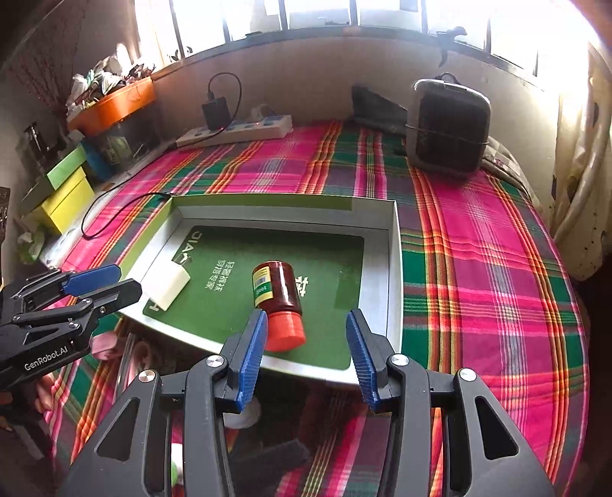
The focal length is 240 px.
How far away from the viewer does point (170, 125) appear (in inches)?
20.01

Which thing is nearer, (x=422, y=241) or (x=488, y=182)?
(x=422, y=241)

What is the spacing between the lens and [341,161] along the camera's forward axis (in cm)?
31.2

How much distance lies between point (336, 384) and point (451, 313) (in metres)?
0.108

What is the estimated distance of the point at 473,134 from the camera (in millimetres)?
213

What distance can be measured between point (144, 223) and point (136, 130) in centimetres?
38.9

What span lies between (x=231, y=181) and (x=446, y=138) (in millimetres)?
296

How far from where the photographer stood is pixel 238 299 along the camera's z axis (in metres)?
0.182

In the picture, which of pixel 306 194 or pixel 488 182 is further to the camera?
pixel 488 182

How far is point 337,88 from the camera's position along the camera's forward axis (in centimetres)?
38.2

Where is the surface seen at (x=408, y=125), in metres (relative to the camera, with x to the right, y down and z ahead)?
(0.140, -0.177, 0.260)

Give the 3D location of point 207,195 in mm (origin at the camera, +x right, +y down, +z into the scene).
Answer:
(-101, -65, 227)

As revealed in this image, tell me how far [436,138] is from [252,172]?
0.256 metres

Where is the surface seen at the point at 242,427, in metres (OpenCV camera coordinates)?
(-0.036, 0.100, 0.109)

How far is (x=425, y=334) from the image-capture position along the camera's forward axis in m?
0.148

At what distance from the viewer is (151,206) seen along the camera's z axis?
29.8 cm

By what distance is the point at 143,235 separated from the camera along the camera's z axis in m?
0.203

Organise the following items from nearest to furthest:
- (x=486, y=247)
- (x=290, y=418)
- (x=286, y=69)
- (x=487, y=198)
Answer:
(x=290, y=418) → (x=486, y=247) → (x=487, y=198) → (x=286, y=69)

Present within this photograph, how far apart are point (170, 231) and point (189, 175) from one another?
0.496ft

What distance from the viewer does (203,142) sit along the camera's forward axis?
419 millimetres

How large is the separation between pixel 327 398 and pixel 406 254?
13.8 centimetres

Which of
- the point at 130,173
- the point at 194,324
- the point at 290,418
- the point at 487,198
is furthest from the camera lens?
the point at 130,173

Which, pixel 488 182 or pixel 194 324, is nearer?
pixel 194 324
